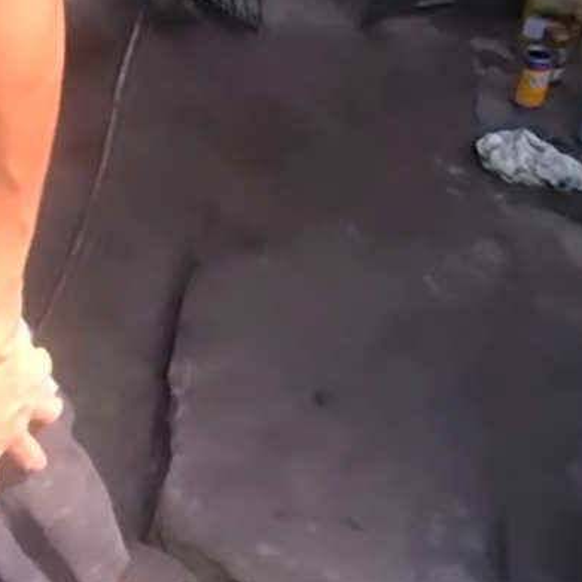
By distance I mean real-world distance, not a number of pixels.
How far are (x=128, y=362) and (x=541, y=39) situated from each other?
1.175 m

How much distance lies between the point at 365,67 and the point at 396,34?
0.132 metres

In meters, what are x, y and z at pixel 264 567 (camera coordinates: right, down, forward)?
(-0.037, 0.370, 1.137)

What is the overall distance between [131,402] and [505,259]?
724mm

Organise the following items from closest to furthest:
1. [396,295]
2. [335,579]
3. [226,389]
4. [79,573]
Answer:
[79,573]
[335,579]
[226,389]
[396,295]

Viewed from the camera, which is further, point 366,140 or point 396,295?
point 366,140

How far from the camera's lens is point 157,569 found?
110.7 cm

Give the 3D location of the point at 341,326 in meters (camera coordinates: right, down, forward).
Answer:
(0.084, 0.059, 1.418)

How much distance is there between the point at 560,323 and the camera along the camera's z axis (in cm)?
146.1

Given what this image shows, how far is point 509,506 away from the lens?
1222 mm

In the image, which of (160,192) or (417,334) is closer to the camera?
(417,334)

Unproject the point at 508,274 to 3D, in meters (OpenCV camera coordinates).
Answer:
(0.393, -0.031, 1.543)

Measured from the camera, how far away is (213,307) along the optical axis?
146.3cm

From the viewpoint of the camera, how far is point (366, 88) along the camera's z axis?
2.023 m

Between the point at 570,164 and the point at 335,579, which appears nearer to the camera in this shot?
the point at 335,579

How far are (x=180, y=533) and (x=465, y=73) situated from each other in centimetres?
133.4

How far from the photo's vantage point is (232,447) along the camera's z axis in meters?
1.259

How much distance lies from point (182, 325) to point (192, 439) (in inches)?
10.02

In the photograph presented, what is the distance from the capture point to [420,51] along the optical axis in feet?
6.800

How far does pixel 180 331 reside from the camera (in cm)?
144.6

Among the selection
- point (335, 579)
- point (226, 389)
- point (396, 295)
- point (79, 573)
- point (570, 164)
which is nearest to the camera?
point (79, 573)

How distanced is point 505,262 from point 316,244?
0.350m

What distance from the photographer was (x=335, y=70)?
211.1 cm
